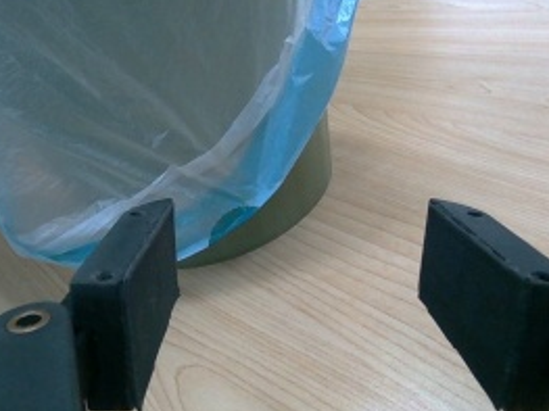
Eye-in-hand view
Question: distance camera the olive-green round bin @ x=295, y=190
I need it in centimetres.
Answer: The estimated depth of the olive-green round bin @ x=295, y=190 from the camera is 25.6 cm.

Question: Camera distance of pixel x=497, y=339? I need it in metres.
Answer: The camera sees pixel x=497, y=339 at a depth of 0.078 m.

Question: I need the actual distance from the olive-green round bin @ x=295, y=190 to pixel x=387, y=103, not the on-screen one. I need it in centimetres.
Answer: The estimated distance from pixel x=387, y=103 to the olive-green round bin @ x=295, y=190 is 14.2 cm.

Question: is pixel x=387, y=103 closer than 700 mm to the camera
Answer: Yep.

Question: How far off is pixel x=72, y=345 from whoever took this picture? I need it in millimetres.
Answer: From the lens, pixel x=72, y=345 is about 62 mm away.

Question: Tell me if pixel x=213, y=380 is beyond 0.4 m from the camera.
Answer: Nope.

